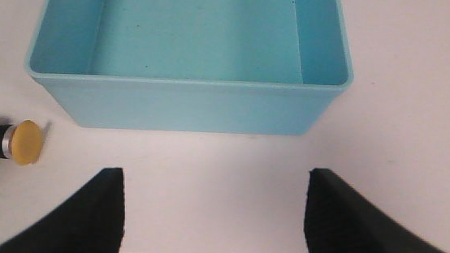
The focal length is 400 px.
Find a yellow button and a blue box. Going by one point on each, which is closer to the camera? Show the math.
Yellow button: at (27, 138), depth ≈ 34.4 cm
Blue box: at (186, 23), depth ≈ 43.5 cm
Compare the depths: 34.4 < 43.5
Answer: yellow button
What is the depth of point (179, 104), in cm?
32.1
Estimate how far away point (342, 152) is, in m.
0.376
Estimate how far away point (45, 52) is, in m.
0.312
